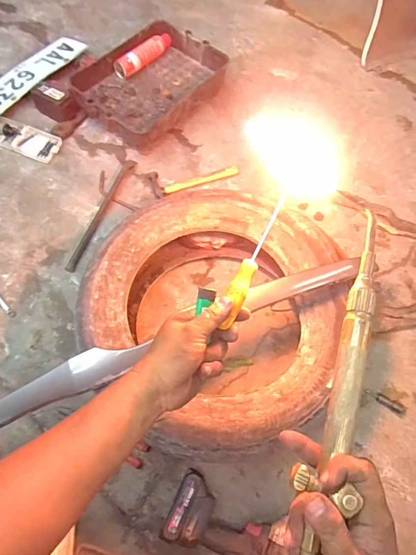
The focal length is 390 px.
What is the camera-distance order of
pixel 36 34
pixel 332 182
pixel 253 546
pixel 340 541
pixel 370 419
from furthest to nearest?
pixel 36 34 > pixel 332 182 > pixel 370 419 > pixel 253 546 > pixel 340 541

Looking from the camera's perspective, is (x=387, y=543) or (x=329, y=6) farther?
(x=329, y=6)

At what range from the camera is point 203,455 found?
2.019ft

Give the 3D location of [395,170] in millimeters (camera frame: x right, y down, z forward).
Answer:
(528, -301, 1087)

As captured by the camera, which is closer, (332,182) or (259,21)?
(332,182)

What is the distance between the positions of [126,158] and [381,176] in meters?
0.717

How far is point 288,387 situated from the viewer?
66.4 cm

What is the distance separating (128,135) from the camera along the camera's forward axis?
1.047m

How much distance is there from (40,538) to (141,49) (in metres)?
1.209

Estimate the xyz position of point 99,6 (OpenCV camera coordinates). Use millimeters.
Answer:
(-395, -984, 1401)

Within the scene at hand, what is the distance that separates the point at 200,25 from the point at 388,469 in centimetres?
143.2

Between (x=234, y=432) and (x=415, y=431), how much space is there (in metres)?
0.423

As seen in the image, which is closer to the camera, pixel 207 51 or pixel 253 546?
pixel 253 546

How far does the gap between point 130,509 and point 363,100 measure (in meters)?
1.277

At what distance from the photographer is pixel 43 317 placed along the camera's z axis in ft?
2.869

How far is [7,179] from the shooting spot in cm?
103.4

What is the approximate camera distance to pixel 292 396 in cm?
64.6

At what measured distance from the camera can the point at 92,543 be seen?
689mm

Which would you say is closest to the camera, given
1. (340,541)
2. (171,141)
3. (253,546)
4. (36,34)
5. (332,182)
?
(340,541)

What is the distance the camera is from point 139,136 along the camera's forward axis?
103.7 centimetres

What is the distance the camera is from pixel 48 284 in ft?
2.990

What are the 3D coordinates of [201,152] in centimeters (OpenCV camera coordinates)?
(-1.9, -35.5, 109.9)

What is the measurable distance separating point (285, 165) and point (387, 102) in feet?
1.505
